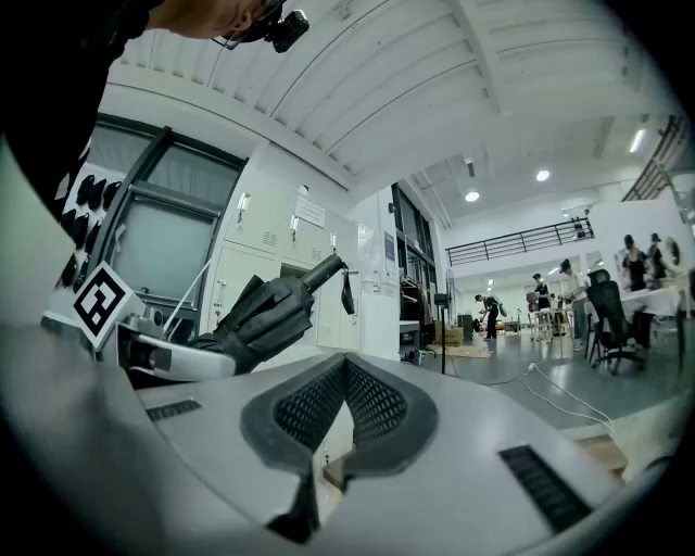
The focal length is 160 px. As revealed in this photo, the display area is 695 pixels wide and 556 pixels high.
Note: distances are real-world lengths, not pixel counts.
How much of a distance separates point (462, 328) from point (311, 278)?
461.2 cm

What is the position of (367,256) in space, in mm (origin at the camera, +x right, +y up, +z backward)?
(169, 166, -1415)

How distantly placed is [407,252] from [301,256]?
354.4 centimetres

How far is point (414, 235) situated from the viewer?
4.66 metres

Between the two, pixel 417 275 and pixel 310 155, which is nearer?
pixel 310 155

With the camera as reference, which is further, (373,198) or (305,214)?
(373,198)

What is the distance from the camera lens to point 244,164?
1.40m

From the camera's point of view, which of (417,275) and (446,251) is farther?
(446,251)

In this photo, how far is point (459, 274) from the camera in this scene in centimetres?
497.0

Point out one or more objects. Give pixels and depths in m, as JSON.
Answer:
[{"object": "umbrella", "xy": [272, 308], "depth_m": 0.186}]

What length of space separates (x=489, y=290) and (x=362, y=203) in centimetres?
499.5

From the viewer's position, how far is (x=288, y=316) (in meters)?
0.19

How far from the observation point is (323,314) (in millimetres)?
906

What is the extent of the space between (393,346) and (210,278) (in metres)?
1.36

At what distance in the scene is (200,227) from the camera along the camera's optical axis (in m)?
1.09

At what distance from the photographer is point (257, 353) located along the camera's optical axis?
0.563ft

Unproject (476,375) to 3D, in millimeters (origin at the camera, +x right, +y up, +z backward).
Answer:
(1720, -1338, -1672)

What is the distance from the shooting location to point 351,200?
2.10 m
